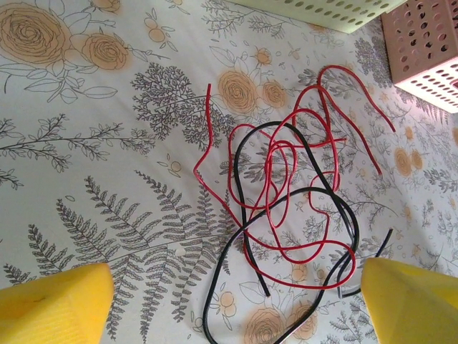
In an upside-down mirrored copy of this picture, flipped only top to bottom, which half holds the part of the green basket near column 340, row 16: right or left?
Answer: Right.
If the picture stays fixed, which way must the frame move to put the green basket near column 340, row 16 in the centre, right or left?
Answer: Right.
